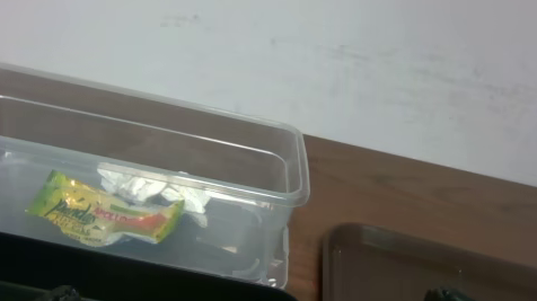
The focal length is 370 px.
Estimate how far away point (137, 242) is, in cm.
29.4
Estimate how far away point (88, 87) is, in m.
0.350
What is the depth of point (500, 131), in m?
0.603
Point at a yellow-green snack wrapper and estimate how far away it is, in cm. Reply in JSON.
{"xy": [90, 214], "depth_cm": 28.0}
